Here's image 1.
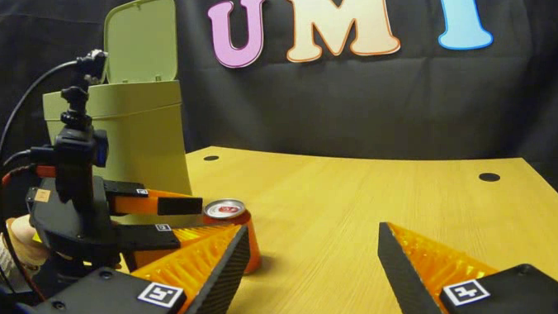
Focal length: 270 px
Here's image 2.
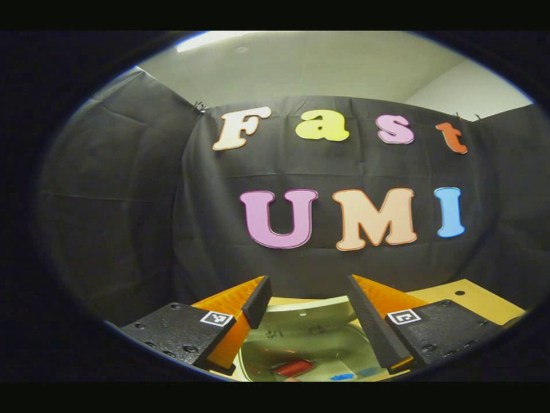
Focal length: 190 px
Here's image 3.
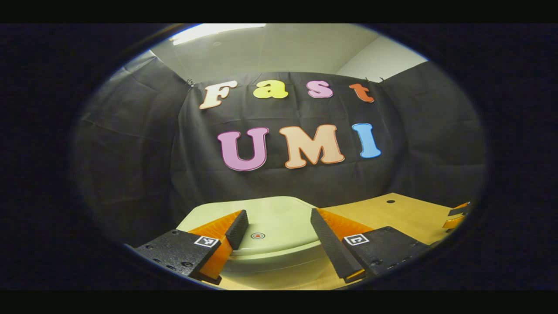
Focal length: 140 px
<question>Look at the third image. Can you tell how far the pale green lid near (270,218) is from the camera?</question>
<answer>17.6 cm</answer>
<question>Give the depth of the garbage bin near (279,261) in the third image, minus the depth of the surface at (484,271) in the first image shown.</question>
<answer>2.1 cm</answer>
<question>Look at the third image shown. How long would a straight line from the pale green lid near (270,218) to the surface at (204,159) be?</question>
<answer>82.2 cm</answer>
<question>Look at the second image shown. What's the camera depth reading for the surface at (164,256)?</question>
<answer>81.7 cm</answer>
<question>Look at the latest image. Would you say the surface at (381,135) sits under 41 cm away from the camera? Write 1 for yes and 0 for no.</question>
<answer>0</answer>
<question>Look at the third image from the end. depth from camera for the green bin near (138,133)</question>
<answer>34.0 cm</answer>
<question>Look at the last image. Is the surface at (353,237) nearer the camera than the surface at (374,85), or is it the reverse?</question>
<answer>the surface at (353,237)</answer>
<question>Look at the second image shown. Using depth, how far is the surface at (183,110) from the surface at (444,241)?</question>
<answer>159.3 cm</answer>
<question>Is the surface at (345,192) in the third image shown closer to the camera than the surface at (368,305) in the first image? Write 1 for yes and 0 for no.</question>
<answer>0</answer>
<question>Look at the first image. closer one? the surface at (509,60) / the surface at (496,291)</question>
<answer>the surface at (496,291)</answer>
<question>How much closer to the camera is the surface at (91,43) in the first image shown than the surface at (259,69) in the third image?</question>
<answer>100.4 cm</answer>
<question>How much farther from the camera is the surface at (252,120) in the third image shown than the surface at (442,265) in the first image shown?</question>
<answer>75.8 cm</answer>
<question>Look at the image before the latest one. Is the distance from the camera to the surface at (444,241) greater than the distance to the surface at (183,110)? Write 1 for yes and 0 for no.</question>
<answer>0</answer>
